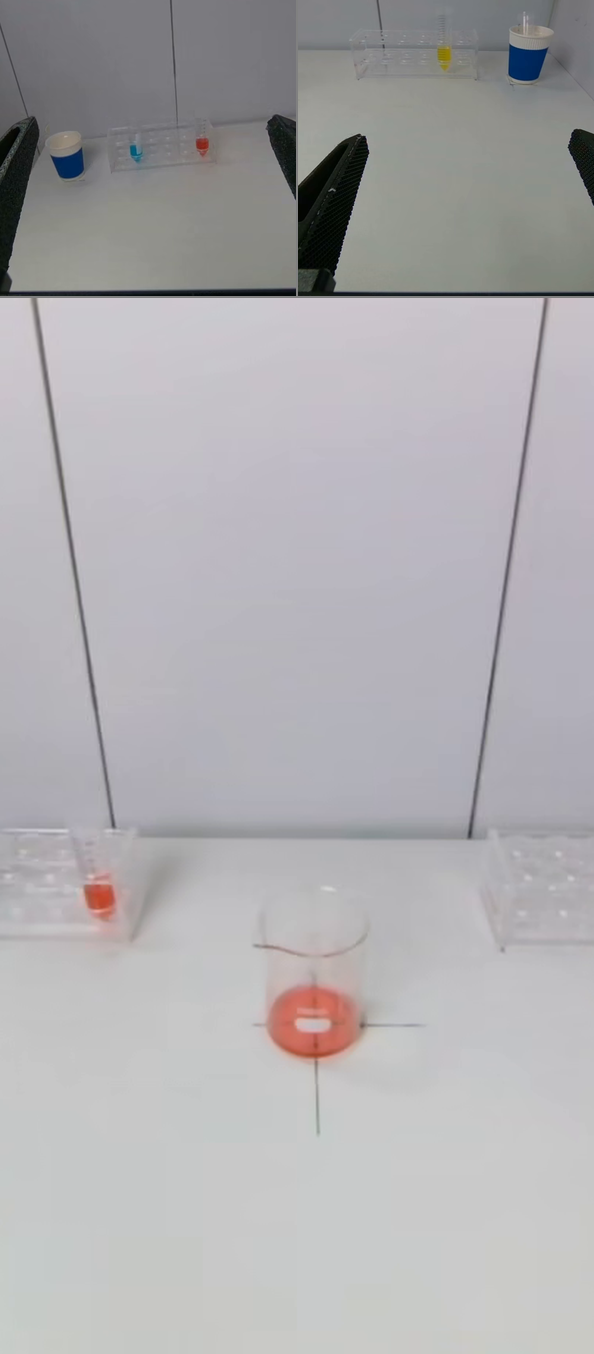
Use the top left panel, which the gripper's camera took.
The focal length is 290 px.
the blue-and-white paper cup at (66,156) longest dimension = 4.3 inches
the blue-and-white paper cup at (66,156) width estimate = 2.6 inches
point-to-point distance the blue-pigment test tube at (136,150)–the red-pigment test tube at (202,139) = 5.8 inches
